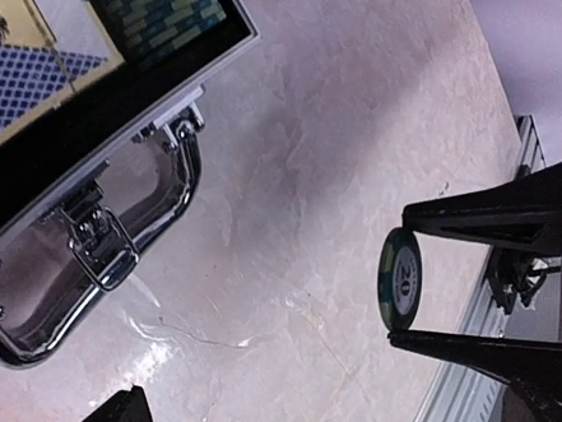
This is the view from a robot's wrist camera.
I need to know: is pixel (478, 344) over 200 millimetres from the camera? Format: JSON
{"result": false}

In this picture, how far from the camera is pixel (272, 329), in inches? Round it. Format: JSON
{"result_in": 8}

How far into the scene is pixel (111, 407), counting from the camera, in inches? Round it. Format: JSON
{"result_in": 3}

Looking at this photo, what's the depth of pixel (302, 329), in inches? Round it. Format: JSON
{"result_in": 9}

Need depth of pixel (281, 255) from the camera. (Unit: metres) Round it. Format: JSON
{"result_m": 0.22}

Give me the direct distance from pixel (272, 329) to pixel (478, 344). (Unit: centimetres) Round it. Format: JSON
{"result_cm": 11}

